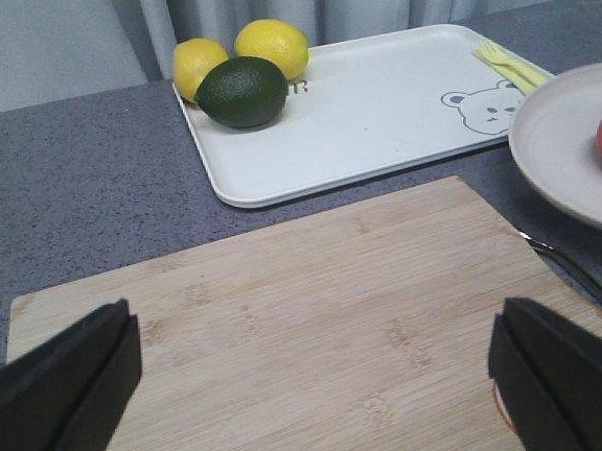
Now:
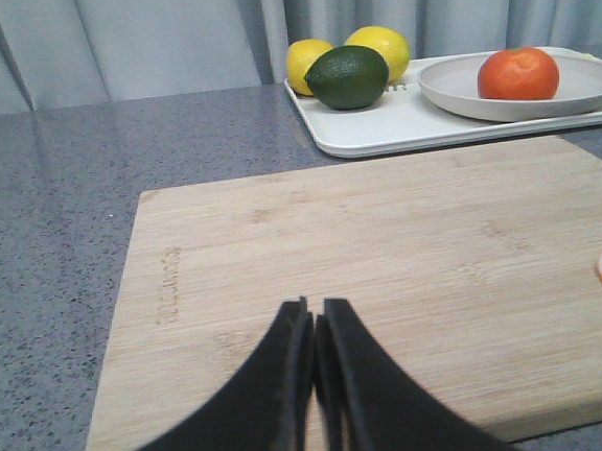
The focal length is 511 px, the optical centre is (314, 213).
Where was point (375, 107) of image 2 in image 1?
[277, 121]
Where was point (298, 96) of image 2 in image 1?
[190, 107]
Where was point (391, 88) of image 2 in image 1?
[291, 89]
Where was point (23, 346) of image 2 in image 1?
out of view
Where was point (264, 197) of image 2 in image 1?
[158, 299]
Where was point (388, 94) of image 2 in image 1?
[289, 99]
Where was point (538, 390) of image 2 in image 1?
out of view
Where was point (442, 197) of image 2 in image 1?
[347, 285]
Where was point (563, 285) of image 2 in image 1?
[465, 418]
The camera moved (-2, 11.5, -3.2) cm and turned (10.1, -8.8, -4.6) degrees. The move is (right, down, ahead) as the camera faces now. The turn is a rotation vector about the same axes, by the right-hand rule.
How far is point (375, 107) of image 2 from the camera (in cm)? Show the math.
In image 1: (277, 121)
Lens distortion: small
Without the rotation = (277, 121) rotated by (-10.1, 8.8, 4.6) degrees = (360, 213)
Disparity in y = 213 - 107 = 106 px
Pixels from centre = 213 - 213 = 0 px
Depth = (focal length × move down - pixels from centre × move ahead) / disparity = (511 × 11.5 - 0 × (-3.2)) / 106 = (5876.5 - 0) / 106 = 5876.5 / 106 = 55.4 cm
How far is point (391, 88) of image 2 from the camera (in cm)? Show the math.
In image 1: (291, 89)
Lens distortion: small
Without the rotation = (291, 89) rotated by (-10.1, 8.8, 4.6) degrees = (376, 183)
Disparity in y = 183 - 88 = 95 px
Pixels from centre = 183 - 213 = -30 px
Depth = (focal length × move down - pixels from centre × move ahead) / disparity = (511 × 11.5 - (-30) × (-3.2)) / 95 = (5876.5 - 96) / 95 = 5780.5 / 95 = 60.8 cm
